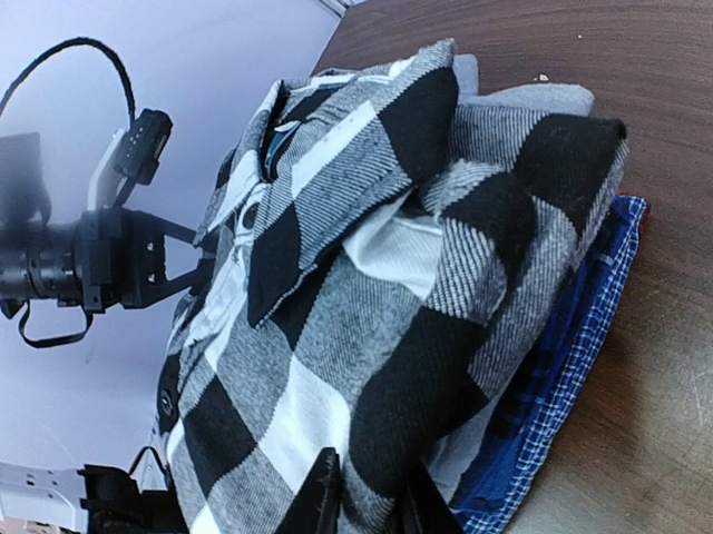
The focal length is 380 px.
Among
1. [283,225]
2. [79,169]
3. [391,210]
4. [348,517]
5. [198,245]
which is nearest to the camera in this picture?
[348,517]

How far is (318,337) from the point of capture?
0.104 m

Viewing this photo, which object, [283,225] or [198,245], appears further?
[198,245]

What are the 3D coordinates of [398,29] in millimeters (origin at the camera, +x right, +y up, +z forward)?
(41, 267, 371)

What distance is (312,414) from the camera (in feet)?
0.323

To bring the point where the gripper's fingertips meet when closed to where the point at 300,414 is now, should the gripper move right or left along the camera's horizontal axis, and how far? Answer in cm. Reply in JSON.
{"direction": "left", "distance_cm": 1.9}

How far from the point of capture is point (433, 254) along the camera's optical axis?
0.084 m

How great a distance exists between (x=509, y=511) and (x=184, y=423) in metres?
0.157

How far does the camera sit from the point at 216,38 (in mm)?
455

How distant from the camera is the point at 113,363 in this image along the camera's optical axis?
1.599 ft

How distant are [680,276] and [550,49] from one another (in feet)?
0.613

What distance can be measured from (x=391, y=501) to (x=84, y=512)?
0.426m

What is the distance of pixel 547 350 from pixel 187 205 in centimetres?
51.1

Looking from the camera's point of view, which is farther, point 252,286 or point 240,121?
point 240,121

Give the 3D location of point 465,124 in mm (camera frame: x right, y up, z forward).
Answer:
(30, 42, 104)

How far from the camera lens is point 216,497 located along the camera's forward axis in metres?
0.109

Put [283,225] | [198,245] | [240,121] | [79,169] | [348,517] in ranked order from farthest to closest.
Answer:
[240,121] → [79,169] → [198,245] → [283,225] → [348,517]

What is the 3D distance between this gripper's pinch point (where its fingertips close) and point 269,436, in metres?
0.033

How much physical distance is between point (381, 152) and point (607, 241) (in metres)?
0.104

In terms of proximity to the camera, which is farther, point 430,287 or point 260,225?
point 260,225

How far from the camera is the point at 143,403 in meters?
0.536

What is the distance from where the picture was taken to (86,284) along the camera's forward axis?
187mm

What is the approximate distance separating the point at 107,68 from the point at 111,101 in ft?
0.157

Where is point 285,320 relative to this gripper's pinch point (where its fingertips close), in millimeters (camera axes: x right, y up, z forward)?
(-25, 37, 23)

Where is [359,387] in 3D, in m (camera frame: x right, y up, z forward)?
(-0.001, -0.030, 0.090)

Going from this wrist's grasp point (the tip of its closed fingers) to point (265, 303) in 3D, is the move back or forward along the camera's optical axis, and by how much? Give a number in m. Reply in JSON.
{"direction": "forward", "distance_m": 0.028}

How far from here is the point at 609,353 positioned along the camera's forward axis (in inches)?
6.22
